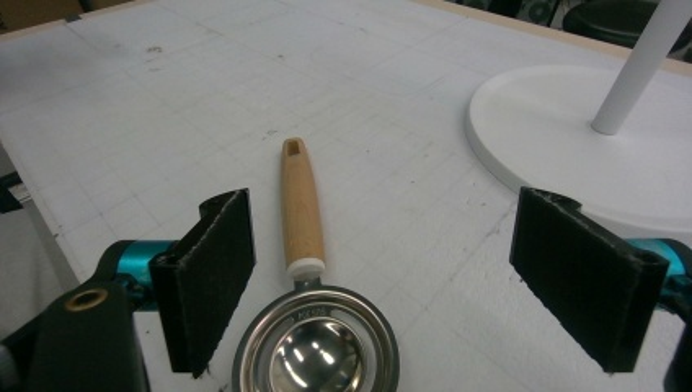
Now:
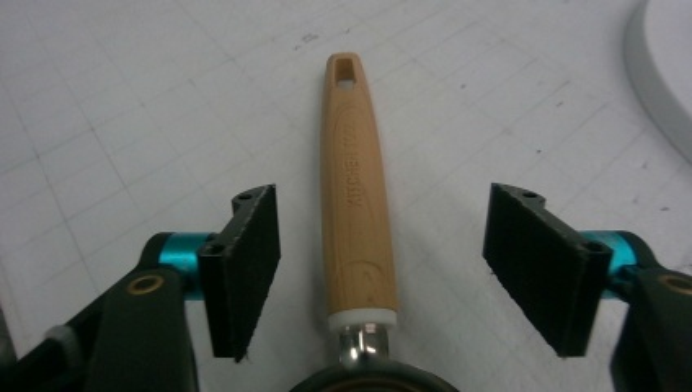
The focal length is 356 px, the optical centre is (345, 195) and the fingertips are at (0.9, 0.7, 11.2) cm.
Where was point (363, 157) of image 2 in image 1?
[304, 190]
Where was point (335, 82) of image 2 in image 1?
[288, 154]
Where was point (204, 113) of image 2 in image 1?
[207, 180]
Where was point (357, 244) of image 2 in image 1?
[301, 230]
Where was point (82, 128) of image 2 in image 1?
[128, 196]
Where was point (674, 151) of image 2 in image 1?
[490, 174]
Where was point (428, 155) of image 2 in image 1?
[346, 190]
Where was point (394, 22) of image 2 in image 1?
[324, 118]
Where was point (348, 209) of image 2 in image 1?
[296, 215]
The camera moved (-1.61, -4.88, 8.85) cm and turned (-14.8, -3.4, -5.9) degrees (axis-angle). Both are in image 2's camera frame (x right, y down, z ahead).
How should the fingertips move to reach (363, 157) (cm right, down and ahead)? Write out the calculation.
Same point in image 1: (304, 190)
Lens distortion: small
Without the rotation = (304, 190) rotated by (14.8, 3.4, 5.9) degrees = (330, 93)
Shift in y = 93 - 157 = -64 px
Pixels from centre = 93 - 195 = -102 px
Depth = (focal length × move down - pixels from centre × move ahead) / shift = (356 × (-4.88) - (-102) × 8.85) / (-64) = (-1737.28 - (-902.7)) / (-64) = -834.58 / (-64) = 13.0 cm
Right of the camera = (x - centre x) × depth / focal length = (363 - 345) × 13.0 / 356 = 0.7 cm
Down from the camera = (y - centre y) × depth / focal length = (157 - 195) × 13.0 / 356 = -1.4 cm
From the fingertips = (right, down, depth) - fingertips = (0.7, -1.4, 13.0) - (0.9, 0.7, 11.2) = (-0.2, -2.1, 1.8) cm
Between the fingers? no
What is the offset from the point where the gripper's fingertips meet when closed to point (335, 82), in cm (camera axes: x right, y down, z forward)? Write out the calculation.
Same point in image 1: (288, 154)
Lens distortion: small
Without the rotation = (288, 154) rotated by (14.8, 3.4, 5.9) degrees = (316, 51)
Shift in y = 51 - 82 = -31 px
Pixels from centre = 51 - 195 = -144 px
Depth = (focal length × move down - pixels from centre × move ahead) / shift = (356 × (-4.88) - (-144) × 8.85) / (-31) = (-1737.28 - (-1274.4)) / (-31) = -462.88 / (-31) = 14.9 cm
Right of the camera = (x - centre x) × depth / focal length = (335 - 345) × 14.9 / 356 = -0.4 cm
Down from the camera = (y - centre y) × depth / focal length = (82 - 195) × 14.9 / 356 = -4.7 cm
From the fingertips = (right, down, depth) - fingertips = (-0.4, -4.7, 14.9) - (0.9, 0.7, 11.2) = (-1.3, -5.4, 3.7) cm
Between the fingers? no
